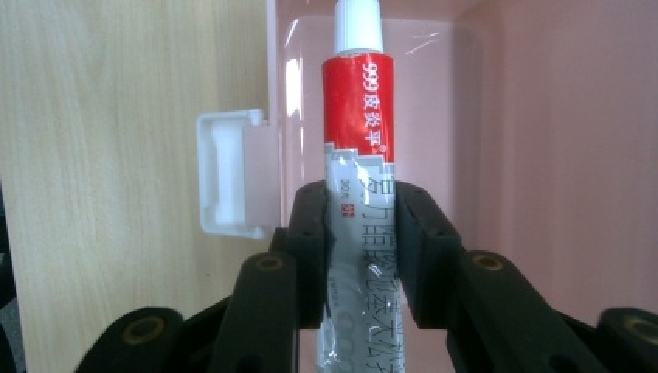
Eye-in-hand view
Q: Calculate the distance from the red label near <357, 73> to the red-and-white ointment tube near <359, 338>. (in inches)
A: About 2.5 in
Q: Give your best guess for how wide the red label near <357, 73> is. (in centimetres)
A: About 1.6 cm
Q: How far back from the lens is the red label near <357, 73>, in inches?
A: About 3.0 in
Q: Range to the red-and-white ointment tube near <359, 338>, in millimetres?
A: About 83 mm
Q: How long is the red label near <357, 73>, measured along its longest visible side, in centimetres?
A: About 2.2 cm
